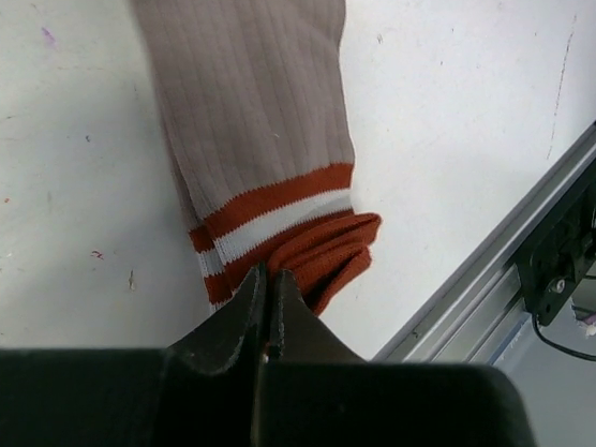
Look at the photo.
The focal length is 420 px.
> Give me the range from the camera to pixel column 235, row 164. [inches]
6
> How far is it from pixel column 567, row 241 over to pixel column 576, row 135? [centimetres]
8
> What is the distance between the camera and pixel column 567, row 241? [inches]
12
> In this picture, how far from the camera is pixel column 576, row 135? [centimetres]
32
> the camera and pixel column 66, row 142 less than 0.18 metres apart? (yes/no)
yes
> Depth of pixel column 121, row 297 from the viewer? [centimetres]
14
